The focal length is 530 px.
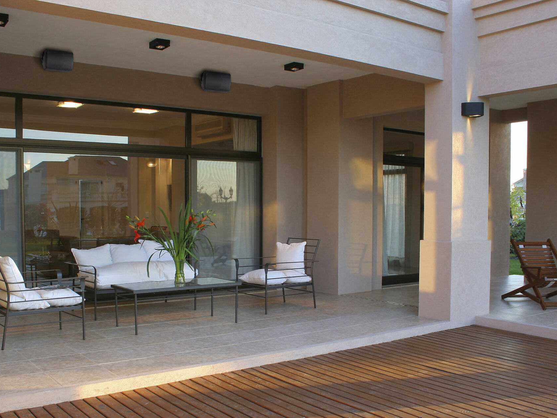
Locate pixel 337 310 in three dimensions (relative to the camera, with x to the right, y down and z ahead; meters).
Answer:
(0.74, 1.28, 6.65)

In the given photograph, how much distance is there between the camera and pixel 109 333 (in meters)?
5.40

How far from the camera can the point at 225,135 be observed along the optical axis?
8348 millimetres

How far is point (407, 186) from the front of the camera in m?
9.38

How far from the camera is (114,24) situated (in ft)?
14.3

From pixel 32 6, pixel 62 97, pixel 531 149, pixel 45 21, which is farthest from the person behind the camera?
pixel 531 149

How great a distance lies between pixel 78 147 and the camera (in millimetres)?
7080

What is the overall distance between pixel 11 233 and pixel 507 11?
6.49 m

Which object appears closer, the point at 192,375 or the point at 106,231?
the point at 192,375

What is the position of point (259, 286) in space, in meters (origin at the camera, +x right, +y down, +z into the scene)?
(-0.25, 1.00, 6.79)

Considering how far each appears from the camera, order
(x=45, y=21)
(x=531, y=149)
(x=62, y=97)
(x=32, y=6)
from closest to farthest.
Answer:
(x=32, y=6)
(x=45, y=21)
(x=62, y=97)
(x=531, y=149)

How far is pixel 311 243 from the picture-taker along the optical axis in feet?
27.7

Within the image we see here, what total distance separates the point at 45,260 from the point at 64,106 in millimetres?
2015

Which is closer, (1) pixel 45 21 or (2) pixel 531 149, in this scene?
(1) pixel 45 21

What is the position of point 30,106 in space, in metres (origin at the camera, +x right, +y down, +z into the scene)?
(-3.15, -1.30, 6.76)

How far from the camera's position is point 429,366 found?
4.58 metres

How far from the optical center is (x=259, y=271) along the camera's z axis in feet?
22.2

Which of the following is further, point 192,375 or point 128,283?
point 128,283

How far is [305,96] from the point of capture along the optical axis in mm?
8581

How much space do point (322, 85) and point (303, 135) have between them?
0.87 meters

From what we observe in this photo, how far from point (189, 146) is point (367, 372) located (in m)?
4.71

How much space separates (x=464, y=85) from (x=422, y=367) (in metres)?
3.40

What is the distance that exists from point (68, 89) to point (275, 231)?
11.8ft
